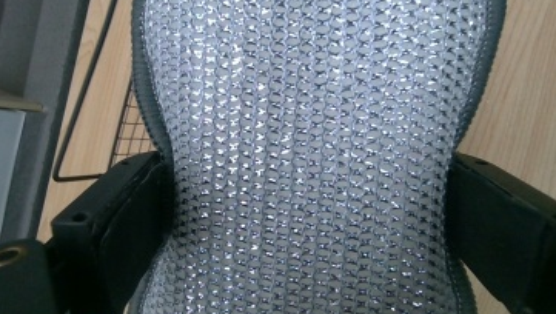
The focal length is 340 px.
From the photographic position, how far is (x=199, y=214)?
8.1 centimetres

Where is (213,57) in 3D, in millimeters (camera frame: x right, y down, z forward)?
(-15, -23, 76)

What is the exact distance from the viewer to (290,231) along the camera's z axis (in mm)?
79

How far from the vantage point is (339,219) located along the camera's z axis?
7.9 centimetres

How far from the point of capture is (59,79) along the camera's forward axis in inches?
45.79

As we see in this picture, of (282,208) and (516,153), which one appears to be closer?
(282,208)

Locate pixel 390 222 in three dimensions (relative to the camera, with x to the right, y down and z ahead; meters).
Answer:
(0.026, 0.015, 0.079)

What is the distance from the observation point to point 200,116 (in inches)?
3.05

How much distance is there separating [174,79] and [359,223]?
0.181 ft

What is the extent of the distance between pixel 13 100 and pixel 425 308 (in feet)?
4.878

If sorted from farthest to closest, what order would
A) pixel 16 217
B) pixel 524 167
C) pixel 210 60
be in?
1. pixel 16 217
2. pixel 524 167
3. pixel 210 60

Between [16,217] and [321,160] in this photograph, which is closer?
[321,160]

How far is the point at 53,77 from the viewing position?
1.173 m

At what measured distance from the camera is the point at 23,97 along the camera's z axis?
4.029ft

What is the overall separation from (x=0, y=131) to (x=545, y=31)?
1459mm

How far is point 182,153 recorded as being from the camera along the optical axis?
0.080 meters

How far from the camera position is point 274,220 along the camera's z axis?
79mm

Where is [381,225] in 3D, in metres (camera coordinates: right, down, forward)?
(0.024, 0.016, 0.079)

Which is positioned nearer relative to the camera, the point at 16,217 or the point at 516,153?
the point at 516,153

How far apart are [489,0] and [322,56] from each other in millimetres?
40

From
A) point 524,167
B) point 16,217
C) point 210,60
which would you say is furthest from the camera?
point 16,217

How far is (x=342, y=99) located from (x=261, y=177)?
0.026 meters
